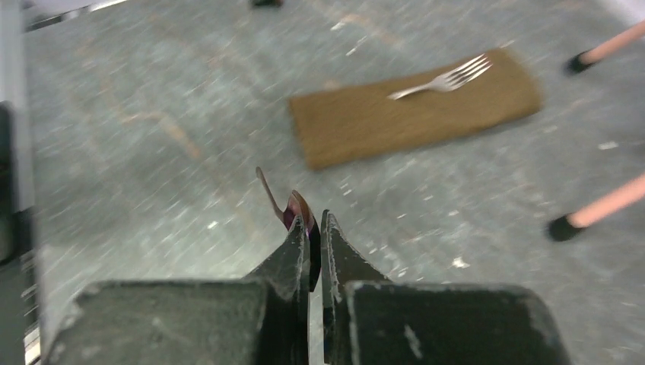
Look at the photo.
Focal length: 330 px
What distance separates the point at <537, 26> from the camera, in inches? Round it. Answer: It's 16 inches away.
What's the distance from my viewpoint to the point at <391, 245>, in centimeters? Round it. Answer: Around 30 centimeters.
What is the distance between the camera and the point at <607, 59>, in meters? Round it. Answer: Looks like 0.38 meters.
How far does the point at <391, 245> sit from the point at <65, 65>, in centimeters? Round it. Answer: I get 45 centimeters.
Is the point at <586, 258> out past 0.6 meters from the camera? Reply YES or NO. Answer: NO
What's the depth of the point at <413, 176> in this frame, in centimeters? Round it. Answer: Estimated at 33 centimeters.
